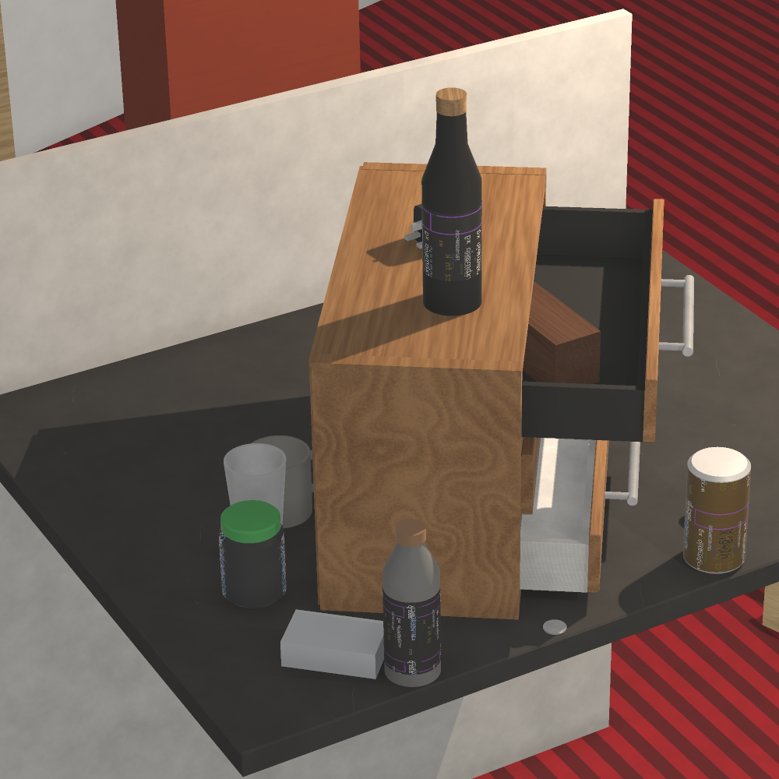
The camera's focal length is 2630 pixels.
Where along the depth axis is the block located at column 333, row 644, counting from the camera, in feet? 8.6 ft
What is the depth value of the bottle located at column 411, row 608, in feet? 8.4 ft
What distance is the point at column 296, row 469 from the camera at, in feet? 9.3 ft
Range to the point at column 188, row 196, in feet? 10.2 ft
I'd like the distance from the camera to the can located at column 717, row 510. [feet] 8.9 ft
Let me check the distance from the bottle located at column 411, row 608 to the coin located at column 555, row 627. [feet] 0.6 ft
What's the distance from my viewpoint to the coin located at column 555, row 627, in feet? 8.8 ft
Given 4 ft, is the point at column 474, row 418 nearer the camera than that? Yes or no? no
